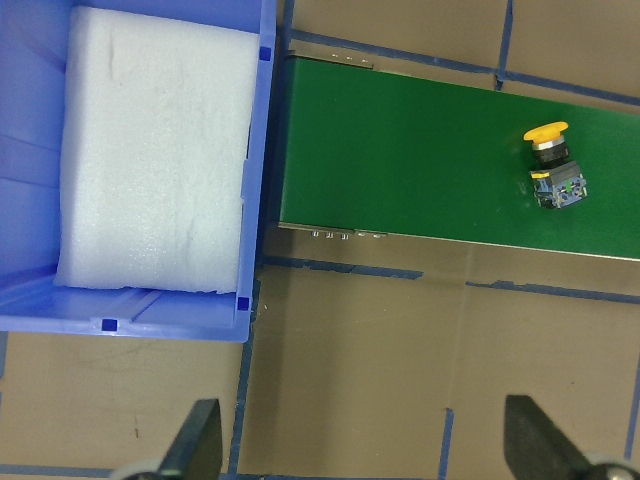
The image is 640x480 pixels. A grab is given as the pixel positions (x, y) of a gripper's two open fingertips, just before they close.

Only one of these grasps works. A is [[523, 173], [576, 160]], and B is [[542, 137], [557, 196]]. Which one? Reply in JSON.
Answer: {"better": "A", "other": "too_narrow"}

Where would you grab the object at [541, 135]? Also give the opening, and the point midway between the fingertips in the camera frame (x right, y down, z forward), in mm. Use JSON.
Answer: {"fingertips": [[537, 123], [563, 209]], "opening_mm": 90, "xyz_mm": [226, -74, 460]}

